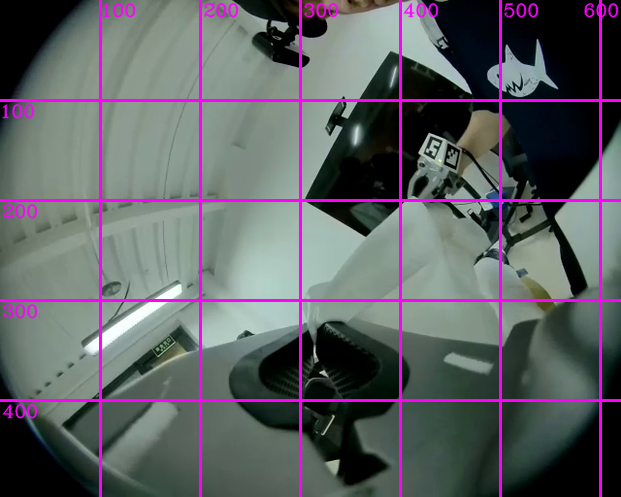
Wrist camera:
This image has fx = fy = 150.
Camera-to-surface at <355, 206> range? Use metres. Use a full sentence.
The z-distance from the camera to the surface at <355, 206> is 0.79 meters.
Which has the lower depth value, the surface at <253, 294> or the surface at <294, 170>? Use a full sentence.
Between the surface at <253, 294> and the surface at <294, 170>, the lens is nearest to the surface at <294, 170>.
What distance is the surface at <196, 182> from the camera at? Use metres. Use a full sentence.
As far as I can tell, the surface at <196, 182> is 1.27 meters from the camera.
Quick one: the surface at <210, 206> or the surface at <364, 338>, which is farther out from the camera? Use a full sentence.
For the surface at <364, 338> versus the surface at <210, 206>, the deeper object is the surface at <210, 206>.
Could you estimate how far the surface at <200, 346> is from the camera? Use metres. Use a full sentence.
In this image, the depth of the surface at <200, 346> is roughly 1.58 meters.
